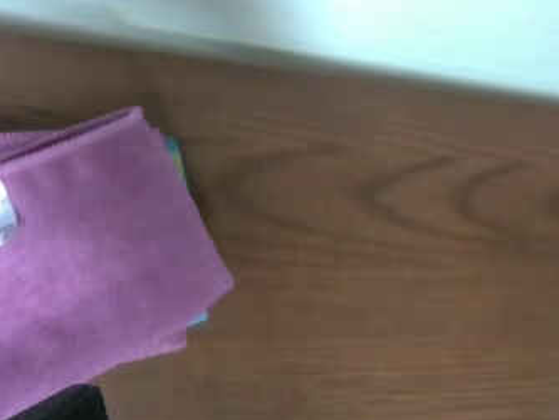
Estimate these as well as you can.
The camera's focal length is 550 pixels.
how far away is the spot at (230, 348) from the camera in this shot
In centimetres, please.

roughly 38.0cm

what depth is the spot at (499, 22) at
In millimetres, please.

roughly 442mm

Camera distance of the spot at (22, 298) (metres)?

roughly 0.252m

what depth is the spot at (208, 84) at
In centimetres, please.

roughly 42.8cm

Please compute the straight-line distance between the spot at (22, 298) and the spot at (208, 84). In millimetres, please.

roughly 229mm

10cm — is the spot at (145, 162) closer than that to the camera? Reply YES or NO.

NO

